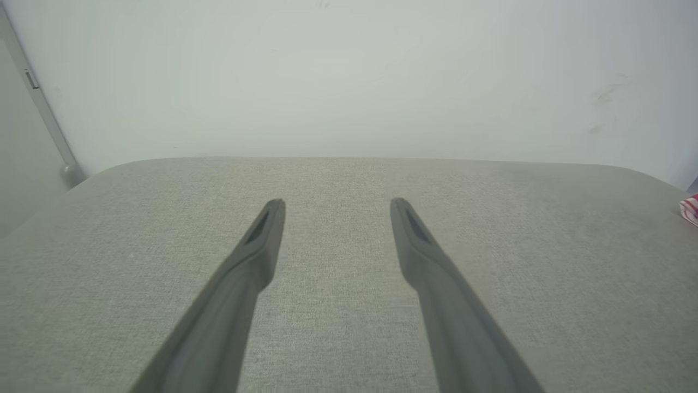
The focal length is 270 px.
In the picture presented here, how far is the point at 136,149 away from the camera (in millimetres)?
682

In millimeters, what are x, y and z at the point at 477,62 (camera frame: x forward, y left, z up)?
(612, -301, 284)

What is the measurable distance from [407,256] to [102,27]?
0.782 m

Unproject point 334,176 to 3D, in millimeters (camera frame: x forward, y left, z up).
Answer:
(423, 20, 15)

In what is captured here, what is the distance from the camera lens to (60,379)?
167 millimetres

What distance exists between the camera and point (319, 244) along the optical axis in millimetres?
286

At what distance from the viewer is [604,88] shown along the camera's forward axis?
65.5 centimetres

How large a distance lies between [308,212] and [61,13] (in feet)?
2.274

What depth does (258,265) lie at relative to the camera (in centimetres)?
7.9

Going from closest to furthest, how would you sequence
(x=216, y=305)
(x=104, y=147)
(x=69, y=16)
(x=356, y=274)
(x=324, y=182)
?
(x=216, y=305)
(x=356, y=274)
(x=324, y=182)
(x=69, y=16)
(x=104, y=147)

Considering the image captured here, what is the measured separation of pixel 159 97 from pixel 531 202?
2.553ft

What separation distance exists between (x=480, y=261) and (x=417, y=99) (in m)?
0.471

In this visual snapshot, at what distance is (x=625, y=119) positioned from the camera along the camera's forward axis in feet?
2.296

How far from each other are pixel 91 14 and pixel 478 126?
906 millimetres

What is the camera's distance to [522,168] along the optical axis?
1.604ft

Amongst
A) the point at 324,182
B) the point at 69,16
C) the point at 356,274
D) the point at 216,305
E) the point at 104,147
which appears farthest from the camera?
the point at 104,147

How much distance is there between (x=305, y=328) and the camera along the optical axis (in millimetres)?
209

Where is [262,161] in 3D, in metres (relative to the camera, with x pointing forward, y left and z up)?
(0.472, 0.150, 0.042)

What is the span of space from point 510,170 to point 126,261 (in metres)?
0.562

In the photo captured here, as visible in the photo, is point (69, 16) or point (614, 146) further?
point (614, 146)

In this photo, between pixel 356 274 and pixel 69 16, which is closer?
pixel 356 274

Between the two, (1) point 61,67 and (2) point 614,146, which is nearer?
(1) point 61,67

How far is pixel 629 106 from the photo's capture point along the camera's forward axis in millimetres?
681
